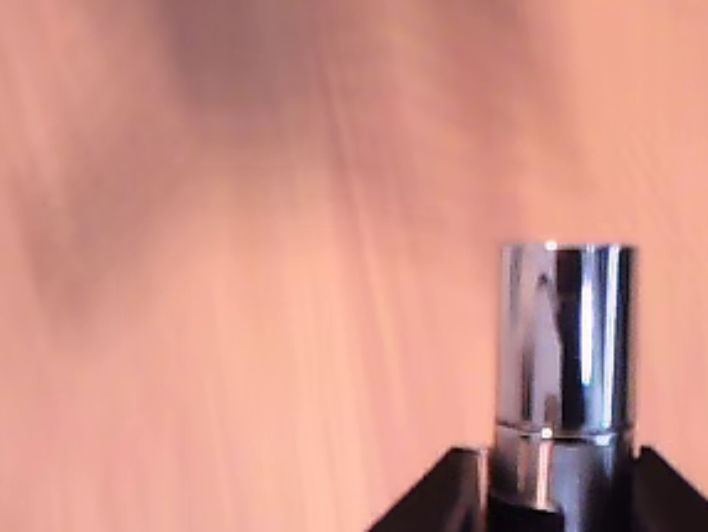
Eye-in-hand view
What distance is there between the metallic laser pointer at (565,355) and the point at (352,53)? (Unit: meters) 0.176 meters
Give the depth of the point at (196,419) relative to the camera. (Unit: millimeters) 250 millimeters
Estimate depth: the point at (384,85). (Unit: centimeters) 27.0 centimeters
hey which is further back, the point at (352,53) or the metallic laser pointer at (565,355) The point at (352,53)
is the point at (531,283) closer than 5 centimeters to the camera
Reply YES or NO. NO
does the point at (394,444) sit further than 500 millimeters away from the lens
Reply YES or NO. NO
